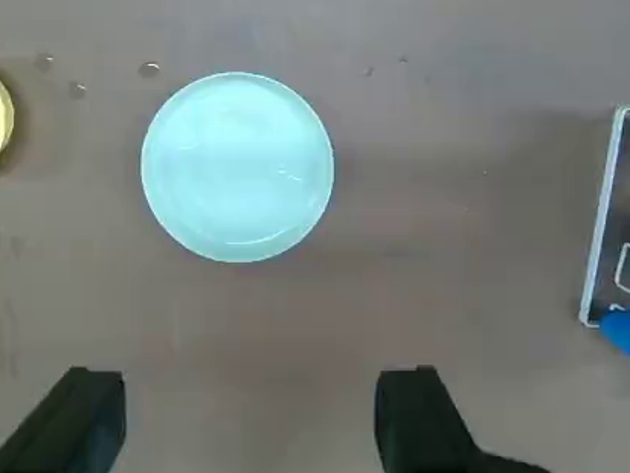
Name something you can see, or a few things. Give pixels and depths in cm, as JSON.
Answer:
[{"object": "IKEA plate", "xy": [235, 167], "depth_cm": 57.4}, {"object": "small white rack", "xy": [615, 217], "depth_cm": 61.1}]

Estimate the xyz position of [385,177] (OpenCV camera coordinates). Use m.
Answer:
(0.069, -0.059, 0.587)

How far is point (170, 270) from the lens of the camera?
1.978 ft

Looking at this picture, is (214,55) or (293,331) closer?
(214,55)

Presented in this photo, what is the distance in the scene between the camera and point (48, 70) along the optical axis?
541mm

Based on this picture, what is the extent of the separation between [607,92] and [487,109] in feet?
0.390

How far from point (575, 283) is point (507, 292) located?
0.238 ft

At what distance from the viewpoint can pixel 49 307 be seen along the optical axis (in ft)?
1.996

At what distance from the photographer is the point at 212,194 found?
580mm

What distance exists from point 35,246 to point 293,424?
333 millimetres

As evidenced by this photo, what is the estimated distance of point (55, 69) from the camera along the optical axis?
541mm

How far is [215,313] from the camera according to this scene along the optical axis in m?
0.619

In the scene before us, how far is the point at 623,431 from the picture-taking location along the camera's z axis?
687 millimetres

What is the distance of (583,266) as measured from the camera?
2.052 feet

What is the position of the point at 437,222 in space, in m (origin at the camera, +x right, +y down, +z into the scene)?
(0.123, -0.016, 0.603)

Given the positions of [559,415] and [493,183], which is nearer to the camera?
[493,183]

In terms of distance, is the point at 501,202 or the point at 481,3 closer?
the point at 481,3

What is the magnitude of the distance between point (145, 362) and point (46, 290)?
127 millimetres
